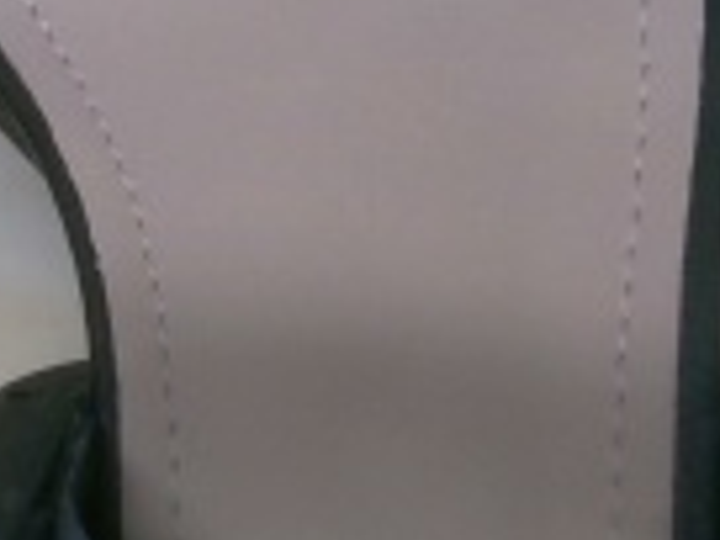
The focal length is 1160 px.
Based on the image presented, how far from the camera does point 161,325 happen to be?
8.3 cm

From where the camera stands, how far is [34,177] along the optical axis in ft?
0.540

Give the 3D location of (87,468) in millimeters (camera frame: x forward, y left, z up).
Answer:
(83, 20, -15)

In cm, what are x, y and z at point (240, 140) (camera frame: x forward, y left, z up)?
(8.4, 0.9, 0.9)

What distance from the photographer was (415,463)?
8.3 centimetres

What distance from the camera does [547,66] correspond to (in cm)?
8.6

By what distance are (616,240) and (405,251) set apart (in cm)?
1.5

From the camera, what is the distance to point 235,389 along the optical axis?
0.272 feet

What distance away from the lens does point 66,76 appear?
0.084 meters

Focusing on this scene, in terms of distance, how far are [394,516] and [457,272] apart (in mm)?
18

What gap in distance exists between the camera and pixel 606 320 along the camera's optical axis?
0.084 metres

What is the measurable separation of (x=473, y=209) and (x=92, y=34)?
0.030 meters

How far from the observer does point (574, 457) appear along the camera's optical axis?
84 millimetres

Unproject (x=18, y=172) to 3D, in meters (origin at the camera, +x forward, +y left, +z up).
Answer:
(0.165, 0.050, 0.014)

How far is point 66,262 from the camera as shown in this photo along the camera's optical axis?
0.164 meters

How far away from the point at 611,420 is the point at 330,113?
0.099 feet
